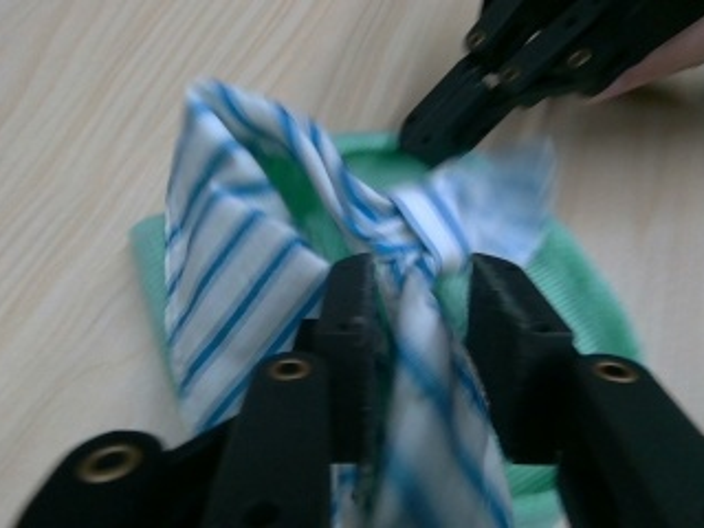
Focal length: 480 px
Question: Judging from the image, how far is the point at (238,137) from the striped cloth at (234,273)? (in cm) Leave out the unit.
Answer: 3.6

Question: I'm trying to tell which is farther from the camera, the point at (188,436) or the striped cloth at (234,273).
Answer: point at (188,436)

Question: how far behind the point at (573,452), depth-wise, is the point at (586,192)? (in cm) Leave out the unit.
Answer: 14.8

Question: distance camera the point at (14,403)
(in cm) Leave out the unit.
Answer: 16.4

Question: How do the point at (331,89) and the point at (238,137) compare, which is closer to the camera?
Answer: point at (238,137)

Question: For the log: distance between the point at (586,192) and the point at (331,89)? (in cm) Leave out the unit.
Answer: 13.1

